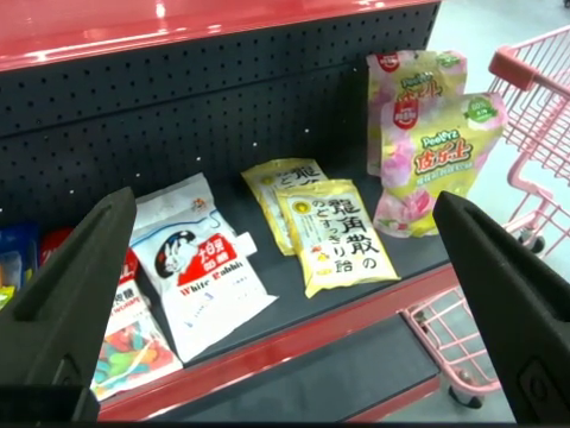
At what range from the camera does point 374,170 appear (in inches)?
26.71

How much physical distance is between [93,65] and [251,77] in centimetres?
20.9

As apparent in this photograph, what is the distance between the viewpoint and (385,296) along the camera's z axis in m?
0.546

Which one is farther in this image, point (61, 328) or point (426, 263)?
point (426, 263)

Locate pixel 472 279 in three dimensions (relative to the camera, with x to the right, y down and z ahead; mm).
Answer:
(53, 19, 115)

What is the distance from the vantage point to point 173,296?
465mm

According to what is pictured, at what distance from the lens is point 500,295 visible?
10.0 cm

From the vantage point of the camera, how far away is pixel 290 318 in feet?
1.638

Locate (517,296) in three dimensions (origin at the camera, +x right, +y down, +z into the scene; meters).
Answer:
(0.054, 0.019, 0.094)

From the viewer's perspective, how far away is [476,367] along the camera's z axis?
0.903 metres

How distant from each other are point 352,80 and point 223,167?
0.817ft

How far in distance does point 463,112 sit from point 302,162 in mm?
260

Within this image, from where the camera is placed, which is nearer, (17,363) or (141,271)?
(17,363)

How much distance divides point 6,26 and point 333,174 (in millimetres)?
565

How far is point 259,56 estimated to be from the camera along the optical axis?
0.541 metres

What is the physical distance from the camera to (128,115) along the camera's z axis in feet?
1.674

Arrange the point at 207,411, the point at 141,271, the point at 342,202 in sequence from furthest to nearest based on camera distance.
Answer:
the point at 207,411 → the point at 342,202 → the point at 141,271

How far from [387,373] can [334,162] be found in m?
0.483

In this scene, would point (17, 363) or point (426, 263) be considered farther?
point (426, 263)

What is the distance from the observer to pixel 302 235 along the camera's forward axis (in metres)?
0.552

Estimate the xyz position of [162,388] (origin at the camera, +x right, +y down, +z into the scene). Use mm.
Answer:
(-142, 200, 435)

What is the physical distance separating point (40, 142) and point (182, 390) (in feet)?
1.174

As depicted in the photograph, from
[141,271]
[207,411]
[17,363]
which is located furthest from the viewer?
[207,411]
